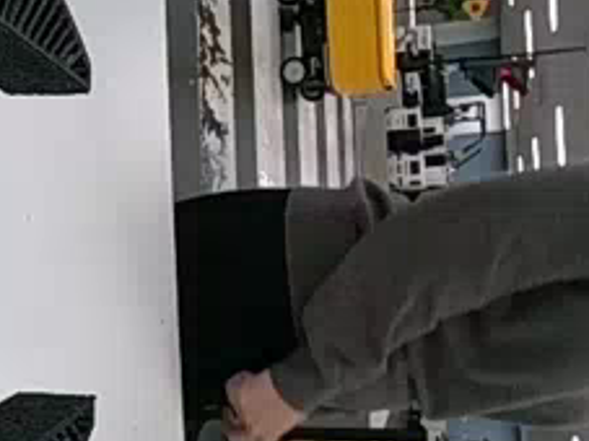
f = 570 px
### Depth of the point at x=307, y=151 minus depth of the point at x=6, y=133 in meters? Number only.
3.89

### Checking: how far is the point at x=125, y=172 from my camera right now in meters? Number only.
0.51

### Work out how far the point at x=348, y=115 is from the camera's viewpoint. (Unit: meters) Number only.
6.13

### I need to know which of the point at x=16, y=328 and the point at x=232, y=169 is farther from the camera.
point at x=232, y=169

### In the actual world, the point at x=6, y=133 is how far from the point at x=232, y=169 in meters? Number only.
2.44

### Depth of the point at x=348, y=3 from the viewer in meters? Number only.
3.58

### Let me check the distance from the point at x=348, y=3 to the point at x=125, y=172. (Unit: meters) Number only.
3.38

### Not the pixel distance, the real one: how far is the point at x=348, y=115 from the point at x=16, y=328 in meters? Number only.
5.93

